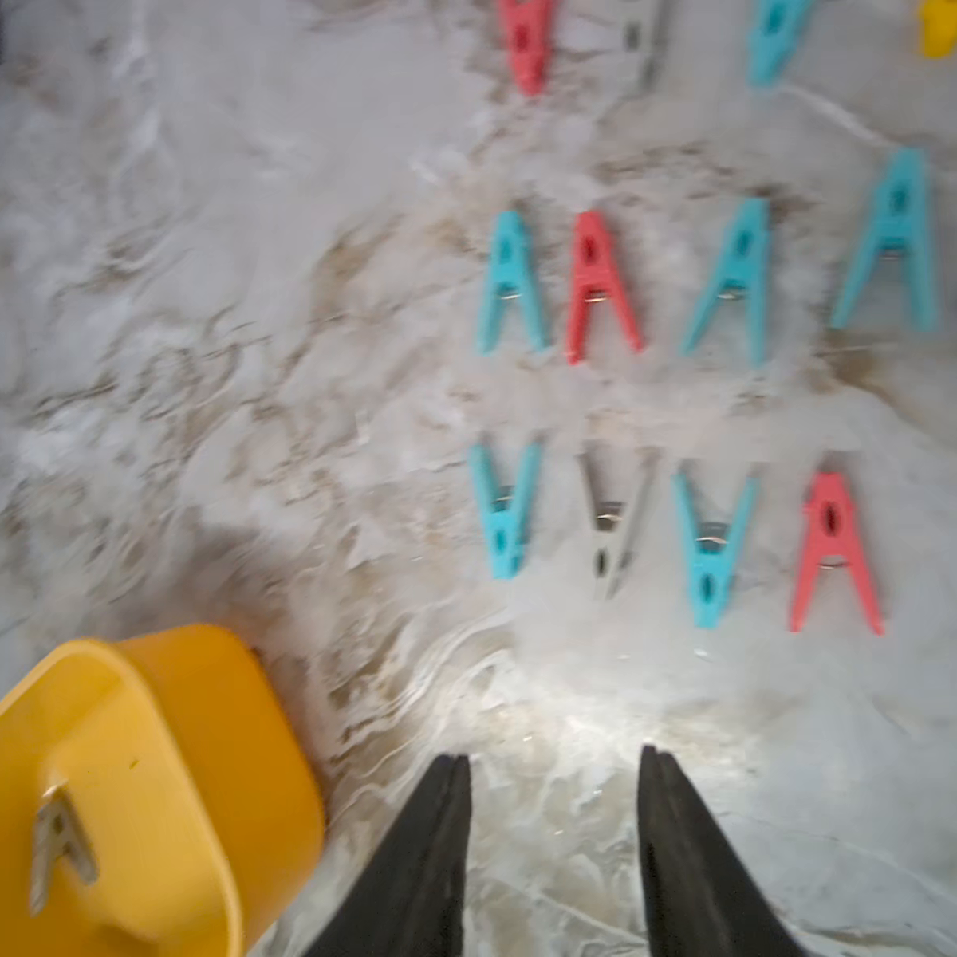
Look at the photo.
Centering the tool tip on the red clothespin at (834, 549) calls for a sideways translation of 97mm right.
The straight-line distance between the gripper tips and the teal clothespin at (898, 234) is 187mm.
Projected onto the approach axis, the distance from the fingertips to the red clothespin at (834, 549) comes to 96mm.
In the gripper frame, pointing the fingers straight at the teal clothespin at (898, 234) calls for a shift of 112mm right and 75mm up.
